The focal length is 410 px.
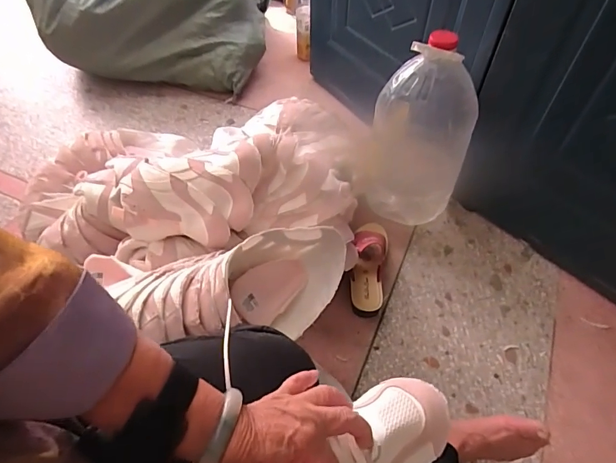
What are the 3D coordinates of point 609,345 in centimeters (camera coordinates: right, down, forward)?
(58.0, 22.0, 79.0)

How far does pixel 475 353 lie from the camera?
788 millimetres

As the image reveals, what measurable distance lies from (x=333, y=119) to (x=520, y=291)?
1.919ft

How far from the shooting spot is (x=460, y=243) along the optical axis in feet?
3.110

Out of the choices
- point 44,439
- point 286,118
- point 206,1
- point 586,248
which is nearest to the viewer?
point 44,439

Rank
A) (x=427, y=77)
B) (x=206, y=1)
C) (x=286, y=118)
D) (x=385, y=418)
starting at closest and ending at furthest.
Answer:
(x=385, y=418) < (x=427, y=77) < (x=286, y=118) < (x=206, y=1)

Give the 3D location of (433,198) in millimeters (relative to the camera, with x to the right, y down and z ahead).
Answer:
(279, -74, 913)

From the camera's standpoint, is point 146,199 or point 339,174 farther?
point 339,174

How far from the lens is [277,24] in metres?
1.681

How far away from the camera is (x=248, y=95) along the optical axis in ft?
4.630

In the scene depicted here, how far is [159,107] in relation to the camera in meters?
1.258

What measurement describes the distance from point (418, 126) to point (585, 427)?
63.8 centimetres

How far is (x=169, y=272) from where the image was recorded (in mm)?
605

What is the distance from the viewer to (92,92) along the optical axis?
130.5 centimetres

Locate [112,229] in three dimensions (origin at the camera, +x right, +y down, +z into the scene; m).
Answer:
(-0.391, -0.004, 0.818)

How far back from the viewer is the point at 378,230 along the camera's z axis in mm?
929

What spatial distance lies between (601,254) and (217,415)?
0.898 metres

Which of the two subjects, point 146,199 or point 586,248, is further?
point 586,248

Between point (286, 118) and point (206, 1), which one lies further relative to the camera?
point (206, 1)

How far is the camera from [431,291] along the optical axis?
0.871 meters

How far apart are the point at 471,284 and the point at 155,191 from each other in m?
0.666

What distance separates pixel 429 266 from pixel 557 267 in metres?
0.283

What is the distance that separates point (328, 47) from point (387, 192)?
20.58 inches
